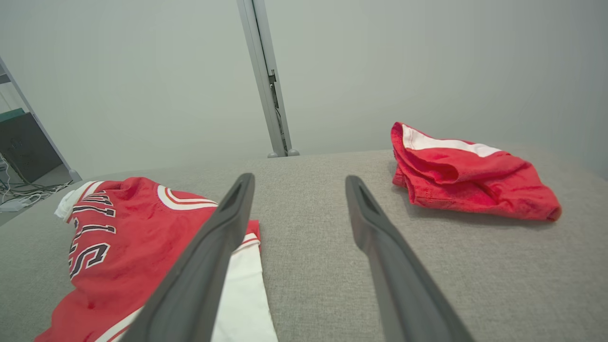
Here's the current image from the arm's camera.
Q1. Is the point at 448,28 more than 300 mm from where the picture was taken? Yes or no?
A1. yes

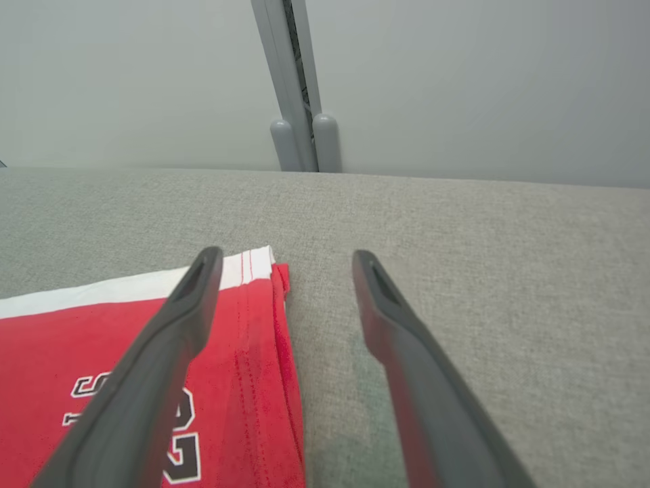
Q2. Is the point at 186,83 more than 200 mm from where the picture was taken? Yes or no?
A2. yes

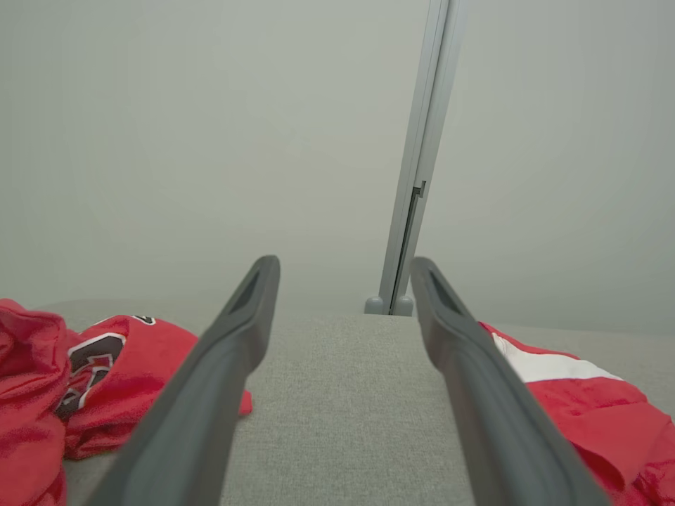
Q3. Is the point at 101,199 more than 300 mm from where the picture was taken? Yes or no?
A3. yes

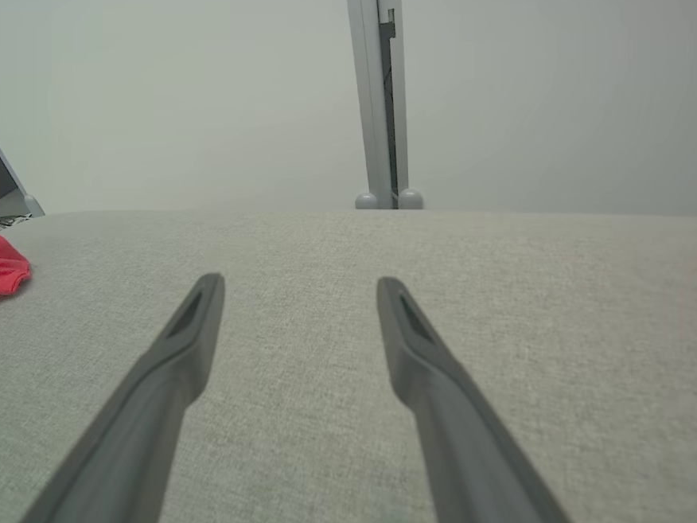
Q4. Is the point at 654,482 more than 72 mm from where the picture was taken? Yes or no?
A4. yes

